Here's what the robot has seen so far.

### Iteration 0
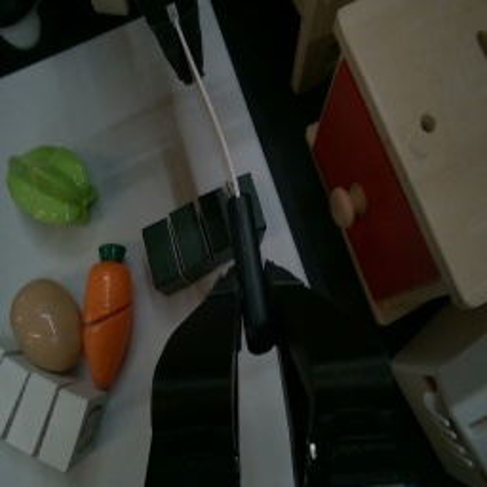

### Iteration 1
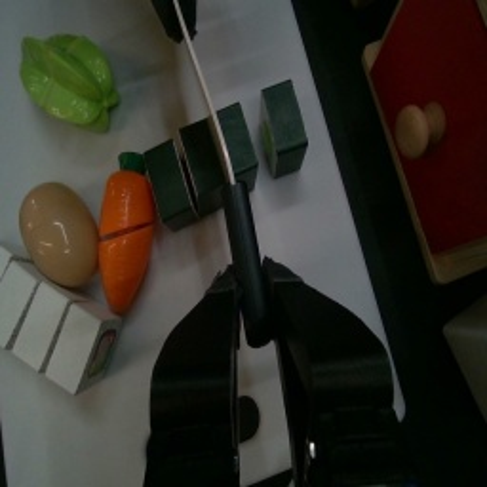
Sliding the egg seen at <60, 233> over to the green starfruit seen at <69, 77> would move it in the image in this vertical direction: up.
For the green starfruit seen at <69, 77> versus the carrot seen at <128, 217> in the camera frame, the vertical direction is up.
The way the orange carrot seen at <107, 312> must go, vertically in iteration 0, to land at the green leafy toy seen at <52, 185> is up.
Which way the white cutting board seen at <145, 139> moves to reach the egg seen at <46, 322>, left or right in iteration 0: left.
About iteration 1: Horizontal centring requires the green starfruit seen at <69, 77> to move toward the right.
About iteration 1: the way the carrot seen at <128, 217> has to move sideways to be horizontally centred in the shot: right.
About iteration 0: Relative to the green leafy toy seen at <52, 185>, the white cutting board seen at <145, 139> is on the right in the image.
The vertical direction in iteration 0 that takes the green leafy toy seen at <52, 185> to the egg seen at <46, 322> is down.
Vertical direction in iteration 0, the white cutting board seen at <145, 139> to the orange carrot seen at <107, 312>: down.
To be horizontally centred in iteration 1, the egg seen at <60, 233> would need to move right.
